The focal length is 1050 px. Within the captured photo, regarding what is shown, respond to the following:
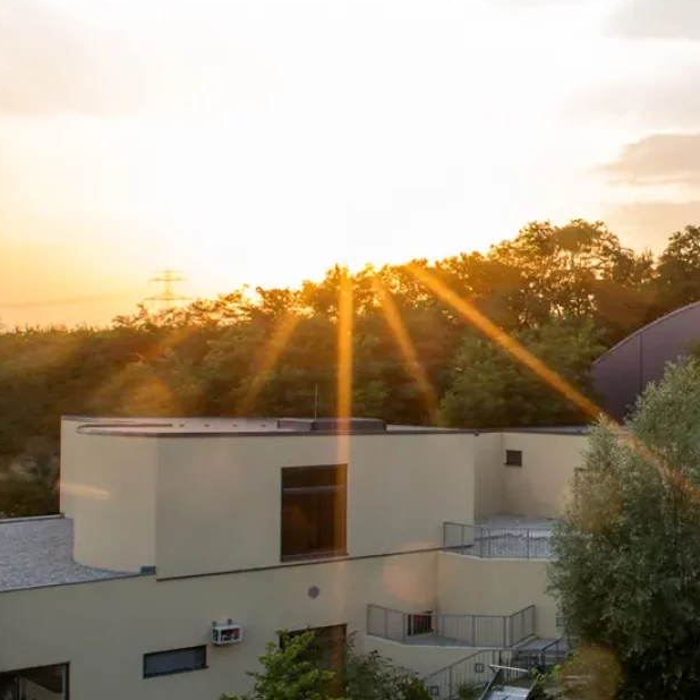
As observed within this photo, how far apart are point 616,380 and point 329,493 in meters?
16.2

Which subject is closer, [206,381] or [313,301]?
[206,381]

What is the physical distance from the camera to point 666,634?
16.3 meters

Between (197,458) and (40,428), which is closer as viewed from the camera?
(197,458)

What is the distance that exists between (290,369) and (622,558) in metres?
23.0

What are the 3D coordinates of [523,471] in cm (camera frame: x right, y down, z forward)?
(501, 351, 3008)

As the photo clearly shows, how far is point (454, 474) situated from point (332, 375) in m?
14.8

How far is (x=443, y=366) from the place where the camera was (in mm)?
41907

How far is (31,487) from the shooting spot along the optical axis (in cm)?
3714

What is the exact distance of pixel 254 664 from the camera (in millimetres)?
20938

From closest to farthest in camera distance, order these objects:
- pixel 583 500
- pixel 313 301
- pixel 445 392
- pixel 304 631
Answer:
pixel 583 500, pixel 304 631, pixel 445 392, pixel 313 301

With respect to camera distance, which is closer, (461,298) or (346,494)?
(346,494)

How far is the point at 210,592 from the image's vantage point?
20.4 metres

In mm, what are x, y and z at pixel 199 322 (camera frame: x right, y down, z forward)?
(-6642, -1232, 46509)

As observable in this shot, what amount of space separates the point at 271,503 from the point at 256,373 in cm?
1807

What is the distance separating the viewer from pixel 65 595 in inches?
724

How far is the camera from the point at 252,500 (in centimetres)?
2118

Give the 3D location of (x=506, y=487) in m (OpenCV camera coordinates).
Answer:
(4.58, 4.02, 30.52)

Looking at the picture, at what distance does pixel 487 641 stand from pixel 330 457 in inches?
203

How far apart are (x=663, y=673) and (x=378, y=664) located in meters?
6.37

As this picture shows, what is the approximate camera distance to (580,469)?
18.4 m

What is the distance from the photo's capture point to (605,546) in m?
17.1

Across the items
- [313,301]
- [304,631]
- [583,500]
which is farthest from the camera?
[313,301]
